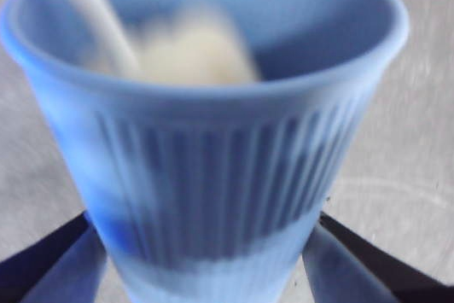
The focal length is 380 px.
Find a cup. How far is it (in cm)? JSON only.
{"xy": [209, 155], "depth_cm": 6.5}
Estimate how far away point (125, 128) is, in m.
0.063
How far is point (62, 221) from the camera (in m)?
0.224
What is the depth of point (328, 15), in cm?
9.8
